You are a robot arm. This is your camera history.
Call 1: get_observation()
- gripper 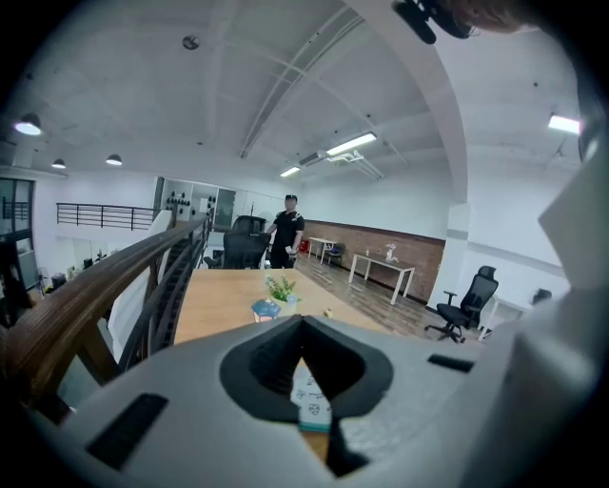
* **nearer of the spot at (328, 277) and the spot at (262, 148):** The spot at (328, 277)
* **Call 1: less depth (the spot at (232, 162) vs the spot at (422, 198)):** The spot at (422, 198)
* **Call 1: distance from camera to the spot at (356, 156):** 2.6m
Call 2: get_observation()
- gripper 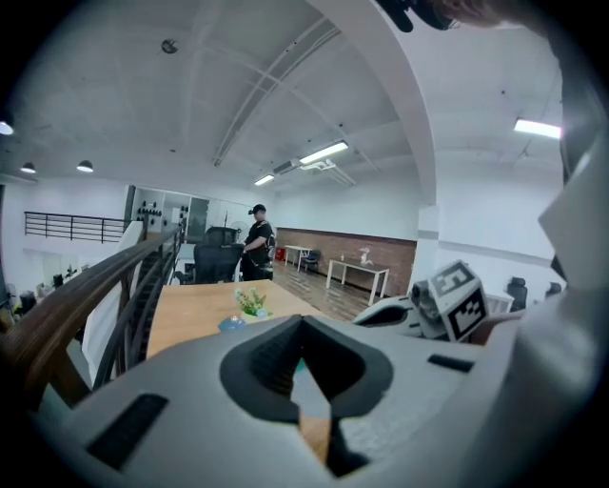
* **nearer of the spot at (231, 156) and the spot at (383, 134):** The spot at (383, 134)
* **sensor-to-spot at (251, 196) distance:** 5.1m
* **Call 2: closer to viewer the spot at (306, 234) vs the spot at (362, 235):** The spot at (362, 235)
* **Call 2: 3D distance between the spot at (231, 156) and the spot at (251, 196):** 1.6m
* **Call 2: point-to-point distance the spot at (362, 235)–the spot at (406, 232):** 1.1m
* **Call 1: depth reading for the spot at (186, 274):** 1.0m
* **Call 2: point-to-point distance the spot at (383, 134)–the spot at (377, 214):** 1.7m
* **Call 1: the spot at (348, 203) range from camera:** 4.1m
